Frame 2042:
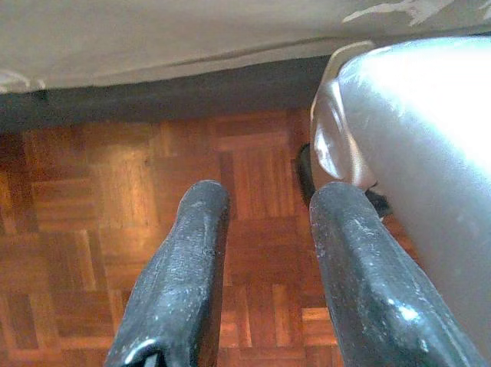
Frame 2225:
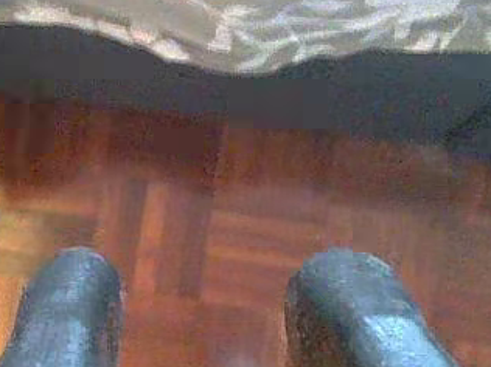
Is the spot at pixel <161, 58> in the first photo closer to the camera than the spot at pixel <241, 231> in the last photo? yep
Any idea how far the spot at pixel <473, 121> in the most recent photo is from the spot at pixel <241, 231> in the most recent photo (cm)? 25.1
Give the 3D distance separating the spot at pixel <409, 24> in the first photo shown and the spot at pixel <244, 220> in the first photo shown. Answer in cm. 45.8
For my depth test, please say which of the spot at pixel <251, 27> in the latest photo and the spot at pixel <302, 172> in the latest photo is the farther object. spot at pixel <302, 172> in the latest photo
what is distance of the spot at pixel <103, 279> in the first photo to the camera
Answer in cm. 68.1
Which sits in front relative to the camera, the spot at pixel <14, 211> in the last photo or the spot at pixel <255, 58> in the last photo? spot at pixel <255, 58> in the last photo
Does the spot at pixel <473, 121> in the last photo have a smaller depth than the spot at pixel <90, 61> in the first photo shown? nope
